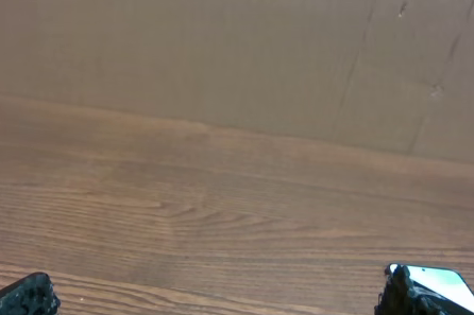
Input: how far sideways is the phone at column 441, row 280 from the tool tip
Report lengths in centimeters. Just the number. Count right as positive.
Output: +22
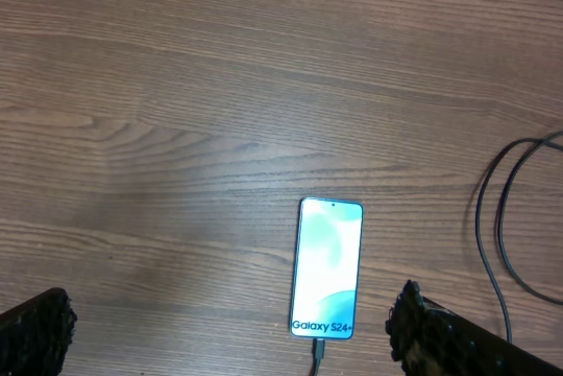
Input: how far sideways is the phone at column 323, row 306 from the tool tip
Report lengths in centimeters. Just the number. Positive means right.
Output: +10
